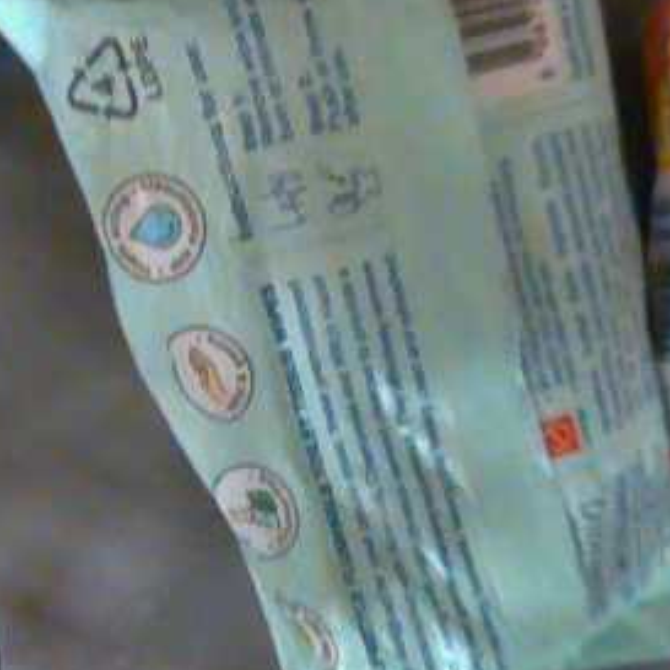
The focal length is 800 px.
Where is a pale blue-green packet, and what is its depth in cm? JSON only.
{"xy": [330, 87], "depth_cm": 9.0}
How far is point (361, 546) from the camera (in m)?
0.098
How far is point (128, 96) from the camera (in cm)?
9.1
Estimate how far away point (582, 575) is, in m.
0.105
